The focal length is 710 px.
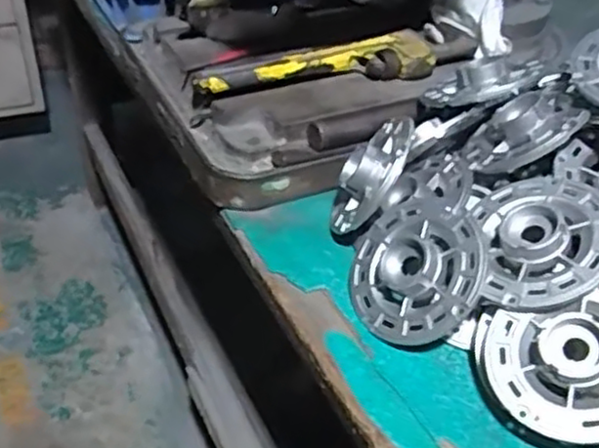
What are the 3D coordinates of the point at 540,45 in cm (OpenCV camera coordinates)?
(27.0, -20.0, 81.3)

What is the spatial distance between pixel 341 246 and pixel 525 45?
14.98 inches

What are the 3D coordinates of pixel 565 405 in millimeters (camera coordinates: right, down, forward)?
(166, 114, 448)

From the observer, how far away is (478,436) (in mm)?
468

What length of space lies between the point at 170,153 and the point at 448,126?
1.13 m

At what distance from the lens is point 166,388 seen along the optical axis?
4.280 ft

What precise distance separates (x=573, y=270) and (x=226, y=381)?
68.0 centimetres

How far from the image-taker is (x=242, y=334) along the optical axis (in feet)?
5.20

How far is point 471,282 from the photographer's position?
19.53 inches

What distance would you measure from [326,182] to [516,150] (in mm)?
171

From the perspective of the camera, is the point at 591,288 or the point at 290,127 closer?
the point at 591,288

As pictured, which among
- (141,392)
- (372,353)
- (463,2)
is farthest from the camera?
(141,392)

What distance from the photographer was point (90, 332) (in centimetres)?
139.9

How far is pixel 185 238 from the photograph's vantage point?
1.62 m

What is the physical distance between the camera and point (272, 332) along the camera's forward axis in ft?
5.05

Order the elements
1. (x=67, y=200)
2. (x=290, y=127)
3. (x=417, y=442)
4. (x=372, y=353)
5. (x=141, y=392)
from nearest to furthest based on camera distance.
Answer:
(x=417, y=442), (x=372, y=353), (x=290, y=127), (x=141, y=392), (x=67, y=200)

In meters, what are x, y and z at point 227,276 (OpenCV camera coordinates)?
(-0.161, 0.117, 1.574)

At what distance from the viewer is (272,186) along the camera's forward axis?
24.67 inches

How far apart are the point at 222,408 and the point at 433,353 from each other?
563 mm

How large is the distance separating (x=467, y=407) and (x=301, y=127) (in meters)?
0.29

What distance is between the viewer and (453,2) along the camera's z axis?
77.3cm

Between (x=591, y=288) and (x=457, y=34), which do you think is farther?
(x=457, y=34)

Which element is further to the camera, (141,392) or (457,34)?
(141,392)
